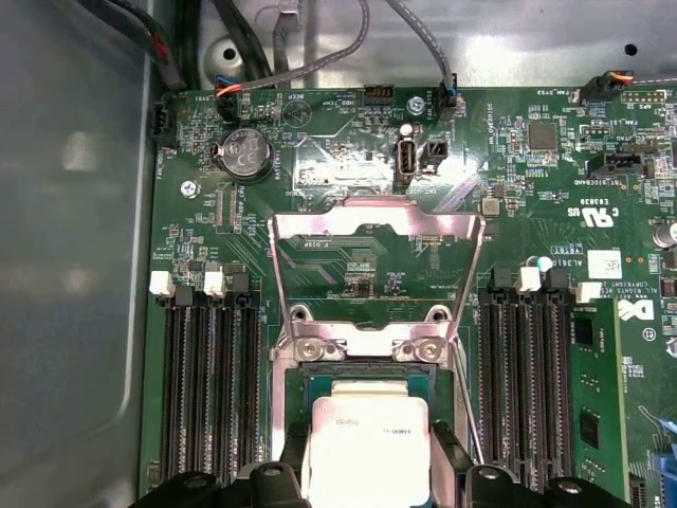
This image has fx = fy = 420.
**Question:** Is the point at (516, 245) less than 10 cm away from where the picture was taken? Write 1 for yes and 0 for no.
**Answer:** 0

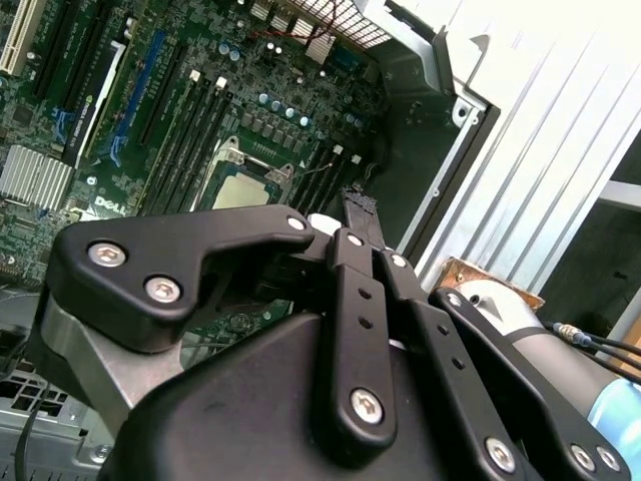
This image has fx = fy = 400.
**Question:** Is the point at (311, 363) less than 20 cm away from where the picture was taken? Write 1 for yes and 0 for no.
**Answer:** 1

